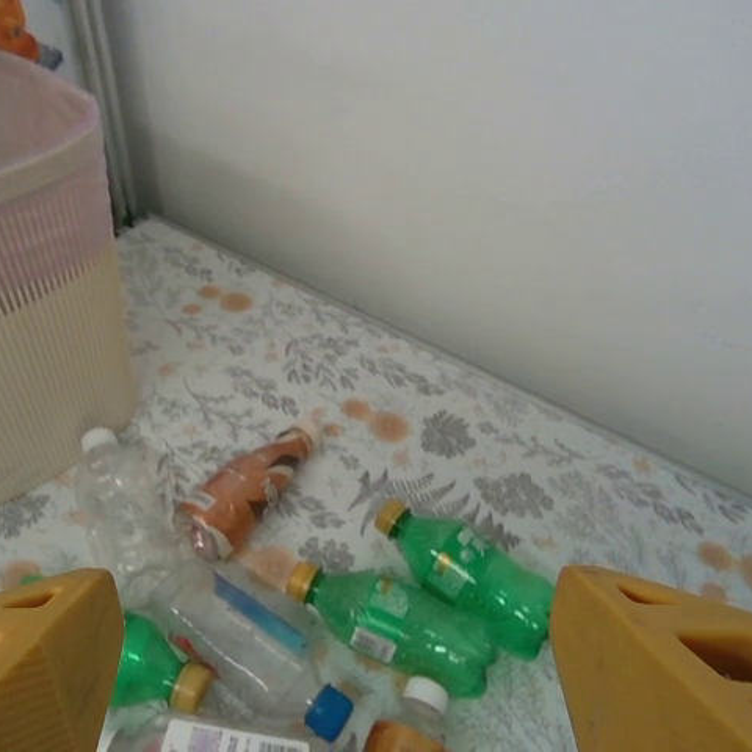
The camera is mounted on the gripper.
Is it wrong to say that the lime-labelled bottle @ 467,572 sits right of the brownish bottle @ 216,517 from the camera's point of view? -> no
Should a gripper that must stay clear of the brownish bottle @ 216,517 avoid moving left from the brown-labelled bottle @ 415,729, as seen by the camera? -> yes
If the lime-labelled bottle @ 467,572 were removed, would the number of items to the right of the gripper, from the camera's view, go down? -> yes
